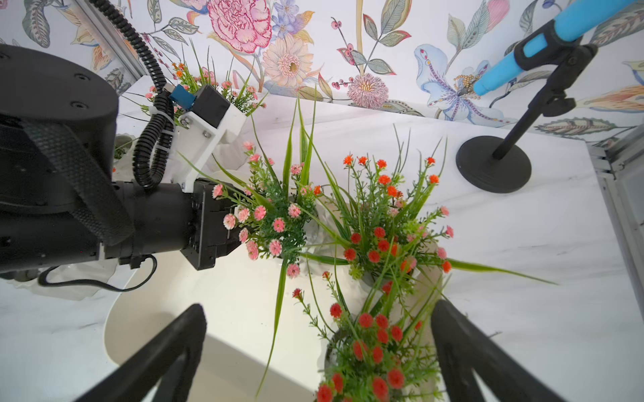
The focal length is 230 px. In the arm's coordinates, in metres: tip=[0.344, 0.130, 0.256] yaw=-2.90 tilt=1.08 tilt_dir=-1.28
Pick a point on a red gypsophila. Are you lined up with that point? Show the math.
Red gypsophila: at (376, 344)
Where the gripper would land if lowered vertically: (334, 350)
Error right in the picture ≈ 0.035 m
Error up in the picture ≈ -0.003 m
Picture right, in the arm's axes = (cos(yaw), sin(yaw)) = (cos(-2.90), sin(-2.90)) = (-0.971, -0.239)
Picture up, in the arm's axes = (-sin(yaw), cos(yaw)) = (0.239, -0.971)
Move = error right × picture right + error up × picture up = 0.035 × (-0.971, -0.239) + (-0.003) × (0.239, -0.971) = (-0.035, -0.005) m
Goal = tip + move = (0.344, 0.130) + (-0.035, -0.005) = (0.309, 0.125) m
Length of the move = √((-0.035)² + (-0.005)²) = 0.035 m
Lined up (within 0.02 m)? 0.035 ≥ 0.02, so no
